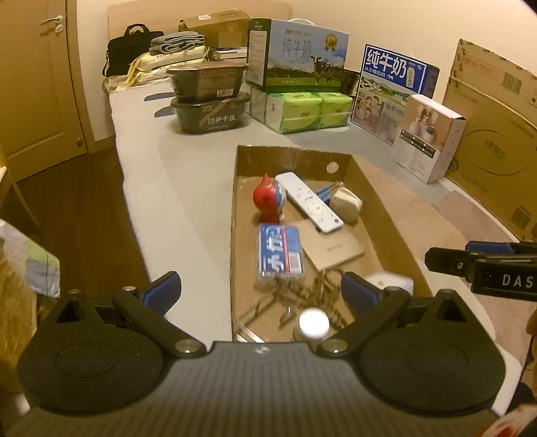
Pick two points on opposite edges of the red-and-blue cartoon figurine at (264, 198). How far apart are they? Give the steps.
Real size ≈ 4.3 cm
Edge pixels: (252, 196), (284, 201)
Apparent size = √((284 - 252)² + (201 - 196)²) = 32 px
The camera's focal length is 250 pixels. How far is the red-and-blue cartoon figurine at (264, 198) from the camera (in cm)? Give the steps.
Distance from the camera = focal length × real size / apparent size = 250 × 4.3 / 32 = 33.6 cm
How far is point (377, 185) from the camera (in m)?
0.486
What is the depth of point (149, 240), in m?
0.336
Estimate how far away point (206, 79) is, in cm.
51.1
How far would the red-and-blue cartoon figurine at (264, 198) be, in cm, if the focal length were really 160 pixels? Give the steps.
Distance from the camera = focal length × real size / apparent size = 160 × 4.3 / 32 = 21.5 cm
